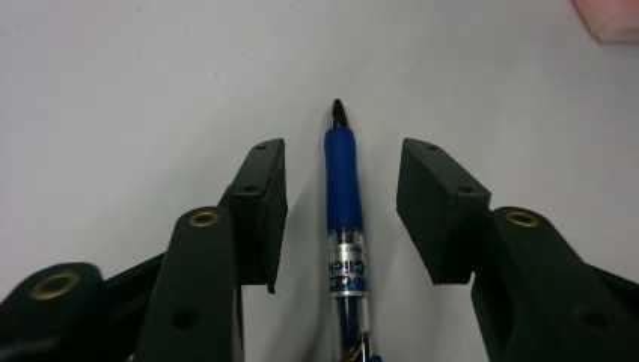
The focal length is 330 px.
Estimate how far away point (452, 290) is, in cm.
10.4
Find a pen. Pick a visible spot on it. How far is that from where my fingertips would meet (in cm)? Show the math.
Where the fingertips would meet: at (348, 187), depth: about 11.2 cm
Pen: at (347, 252), depth: about 10.0 cm
Forward = object depth - fingertip depth = 10.0 - 11.2 = -1.2 cm
Right of the fingertips: about -0.1 cm
Down from the fingertips: about 2.0 cm
Straight-line distance = sqrt(forward^2 + right^2 + down^2) = sqrt((-1.2)^2 + (-0.1)^2 + 2.0^2) = 2.3 cm
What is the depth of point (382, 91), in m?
0.140
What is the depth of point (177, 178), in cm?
11.8
